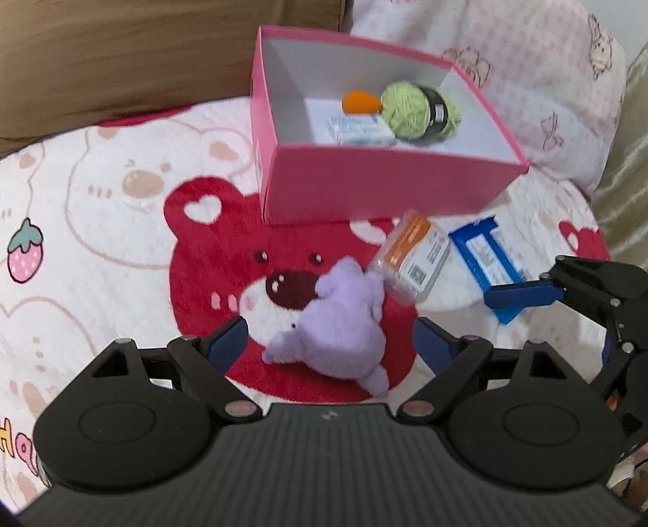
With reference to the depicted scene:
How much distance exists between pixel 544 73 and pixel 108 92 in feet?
2.14

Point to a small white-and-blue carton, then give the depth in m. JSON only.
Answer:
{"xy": [361, 130], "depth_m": 0.341}

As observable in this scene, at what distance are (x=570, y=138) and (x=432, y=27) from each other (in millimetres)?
341

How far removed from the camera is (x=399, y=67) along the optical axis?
35.0 centimetres

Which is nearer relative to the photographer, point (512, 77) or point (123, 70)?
point (123, 70)

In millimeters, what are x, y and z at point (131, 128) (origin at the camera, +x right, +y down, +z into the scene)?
(-235, -147, 286)

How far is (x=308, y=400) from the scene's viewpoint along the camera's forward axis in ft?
0.69

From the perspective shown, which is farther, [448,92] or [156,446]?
[448,92]

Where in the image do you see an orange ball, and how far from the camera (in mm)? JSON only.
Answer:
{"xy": [361, 101], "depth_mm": 353}

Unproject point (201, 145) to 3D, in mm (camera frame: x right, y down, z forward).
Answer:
(-140, -117, 302)

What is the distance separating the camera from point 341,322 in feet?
0.71

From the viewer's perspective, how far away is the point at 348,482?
1.58 inches

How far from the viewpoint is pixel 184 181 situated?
11.01 inches

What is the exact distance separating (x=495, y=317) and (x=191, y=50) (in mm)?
464

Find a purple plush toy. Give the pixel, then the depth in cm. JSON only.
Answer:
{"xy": [340, 324], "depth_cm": 21.6}

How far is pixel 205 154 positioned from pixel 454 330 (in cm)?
31.9

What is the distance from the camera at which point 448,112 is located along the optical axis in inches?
14.07

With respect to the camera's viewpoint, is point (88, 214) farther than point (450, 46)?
No

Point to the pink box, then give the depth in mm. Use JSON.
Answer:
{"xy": [385, 187], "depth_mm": 260}

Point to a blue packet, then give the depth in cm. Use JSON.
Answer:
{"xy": [486, 260], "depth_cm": 31.3}

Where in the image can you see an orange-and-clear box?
(413, 260)

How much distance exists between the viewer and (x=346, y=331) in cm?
21.6

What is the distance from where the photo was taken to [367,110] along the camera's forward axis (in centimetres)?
35.6
